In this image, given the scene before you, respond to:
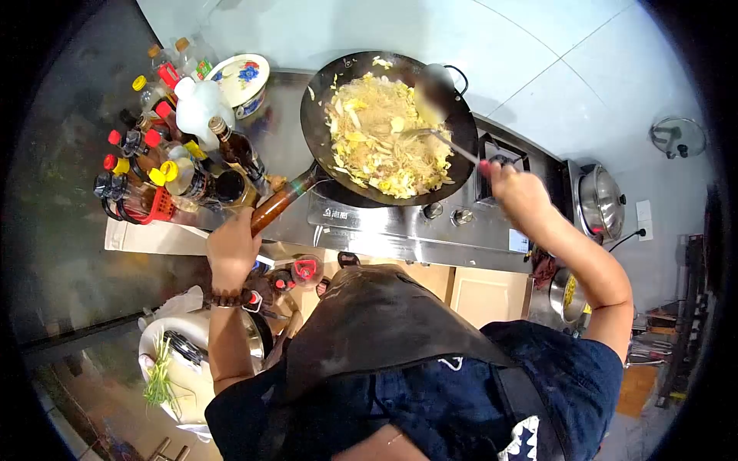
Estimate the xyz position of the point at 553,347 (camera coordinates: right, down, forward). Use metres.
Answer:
(0.217, 0.126, 0.178)

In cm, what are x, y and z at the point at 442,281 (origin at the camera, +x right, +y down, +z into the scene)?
(51.1, 28.6, 141.8)

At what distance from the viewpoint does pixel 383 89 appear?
47.7cm

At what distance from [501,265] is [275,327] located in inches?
42.92

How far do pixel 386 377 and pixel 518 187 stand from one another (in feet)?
0.84

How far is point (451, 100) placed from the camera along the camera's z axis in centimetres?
49.0

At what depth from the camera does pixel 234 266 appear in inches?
11.54

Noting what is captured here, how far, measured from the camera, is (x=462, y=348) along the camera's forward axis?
19.7cm

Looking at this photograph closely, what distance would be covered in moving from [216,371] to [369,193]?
0.42m

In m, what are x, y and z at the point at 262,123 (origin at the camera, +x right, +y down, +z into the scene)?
(-0.292, -0.335, 0.596)

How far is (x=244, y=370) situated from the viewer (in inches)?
10.94

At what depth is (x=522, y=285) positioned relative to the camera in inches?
27.71

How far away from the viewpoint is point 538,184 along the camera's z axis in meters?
0.23

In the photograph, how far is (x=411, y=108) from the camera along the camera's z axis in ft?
1.64

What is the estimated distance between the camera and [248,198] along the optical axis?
474mm
